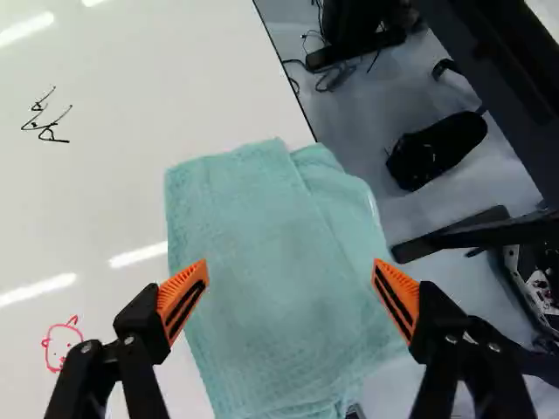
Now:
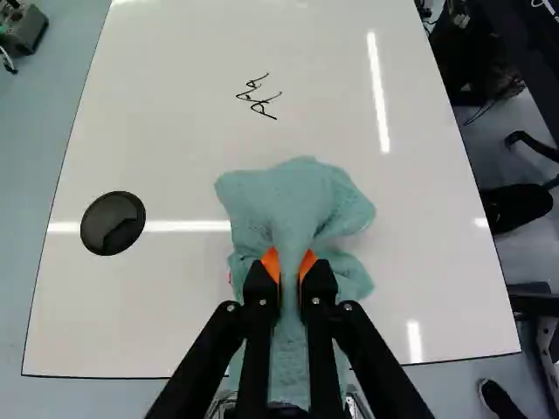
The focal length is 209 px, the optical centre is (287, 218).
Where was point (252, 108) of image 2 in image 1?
[41, 137]
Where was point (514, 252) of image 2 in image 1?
[460, 186]
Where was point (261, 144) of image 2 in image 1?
[55, 180]
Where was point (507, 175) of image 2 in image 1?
[442, 108]
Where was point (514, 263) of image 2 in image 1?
[463, 195]
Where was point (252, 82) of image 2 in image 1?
[38, 104]
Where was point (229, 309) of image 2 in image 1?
on the gripper
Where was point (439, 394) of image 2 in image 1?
hidden
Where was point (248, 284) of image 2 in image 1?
moved
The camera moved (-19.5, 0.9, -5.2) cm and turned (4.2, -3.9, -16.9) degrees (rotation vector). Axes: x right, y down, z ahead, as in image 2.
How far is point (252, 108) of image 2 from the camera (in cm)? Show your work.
Same point in image 1: (41, 137)
Lens distortion: too large to triangulate
Depth by eye ≈ 32.8 cm
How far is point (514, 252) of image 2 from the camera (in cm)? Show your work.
Same point in image 1: (460, 186)
Lens distortion: too large to triangulate
Depth by eye ≈ 106.3 cm
